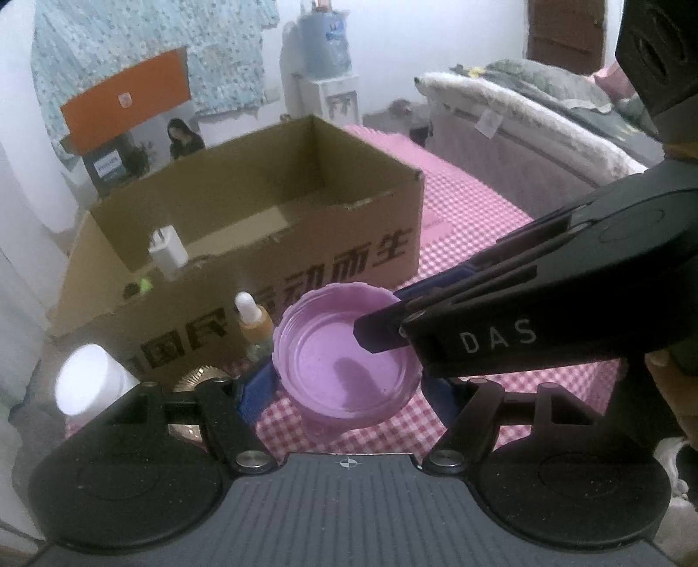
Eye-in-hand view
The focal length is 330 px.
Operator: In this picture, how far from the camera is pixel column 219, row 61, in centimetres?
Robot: about 127.8 centimetres
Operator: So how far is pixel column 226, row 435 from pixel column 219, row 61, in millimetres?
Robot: about 1815 millimetres
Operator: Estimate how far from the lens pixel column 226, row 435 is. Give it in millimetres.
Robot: about 71 millimetres
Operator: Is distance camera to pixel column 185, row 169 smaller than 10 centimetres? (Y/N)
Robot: N
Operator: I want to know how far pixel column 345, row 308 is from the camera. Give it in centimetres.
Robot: about 15.7 centimetres
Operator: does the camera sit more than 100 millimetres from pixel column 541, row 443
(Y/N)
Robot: N
